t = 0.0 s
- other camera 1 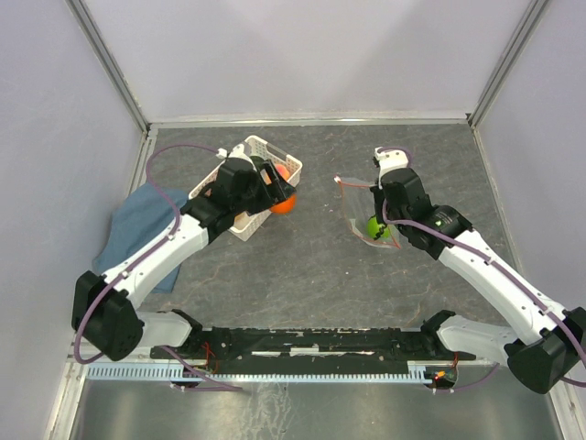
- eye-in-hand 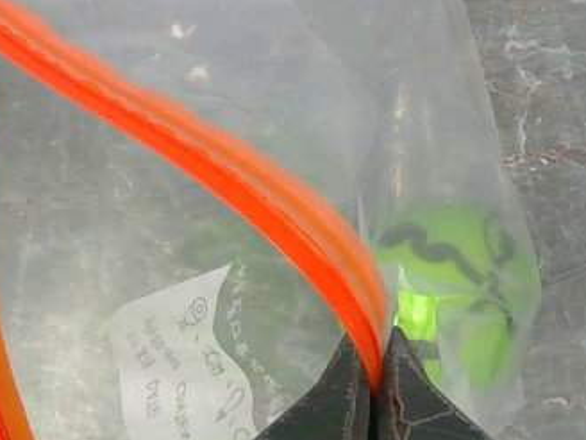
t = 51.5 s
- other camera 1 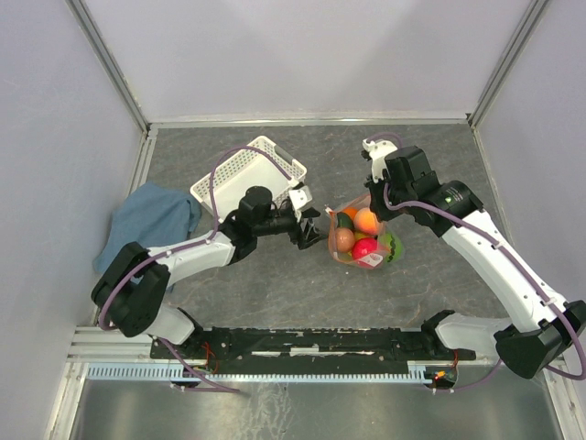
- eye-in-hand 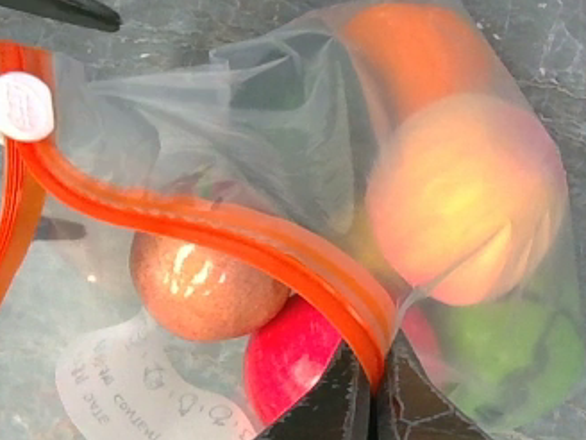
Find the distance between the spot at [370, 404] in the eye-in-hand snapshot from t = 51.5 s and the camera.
~10.5 cm.
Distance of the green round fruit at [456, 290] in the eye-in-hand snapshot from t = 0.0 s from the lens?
~34.1 cm.
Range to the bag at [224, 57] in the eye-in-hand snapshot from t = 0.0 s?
~36.9 cm.
